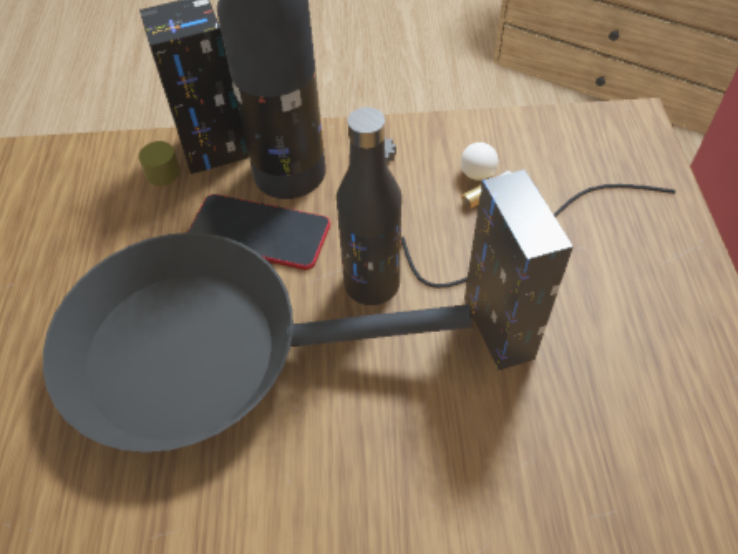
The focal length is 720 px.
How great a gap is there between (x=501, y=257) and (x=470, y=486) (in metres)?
0.20

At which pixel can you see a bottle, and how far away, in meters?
(272, 65), 0.674 meters

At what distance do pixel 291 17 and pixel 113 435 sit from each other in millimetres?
413

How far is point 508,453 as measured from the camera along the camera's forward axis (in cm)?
65.4

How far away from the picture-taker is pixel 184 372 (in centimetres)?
70.2

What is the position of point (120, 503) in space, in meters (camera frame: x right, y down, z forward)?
(-0.221, 0.200, 0.634)

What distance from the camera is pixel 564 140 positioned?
0.88 meters

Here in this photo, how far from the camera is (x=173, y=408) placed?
68.0 centimetres

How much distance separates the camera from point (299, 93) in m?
0.71

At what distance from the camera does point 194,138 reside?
32.15 inches

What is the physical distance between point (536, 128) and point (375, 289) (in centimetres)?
32.6

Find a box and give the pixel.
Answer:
(514, 267)

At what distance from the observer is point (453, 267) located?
771 mm

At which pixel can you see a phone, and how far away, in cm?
(264,229), 79.7 cm

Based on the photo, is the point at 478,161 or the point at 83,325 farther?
the point at 478,161

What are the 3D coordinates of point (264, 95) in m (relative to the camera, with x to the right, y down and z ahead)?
(-0.104, -0.181, 0.703)

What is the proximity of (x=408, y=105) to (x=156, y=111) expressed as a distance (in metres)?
0.79

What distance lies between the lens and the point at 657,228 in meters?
0.80

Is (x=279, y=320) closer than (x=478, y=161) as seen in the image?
Yes
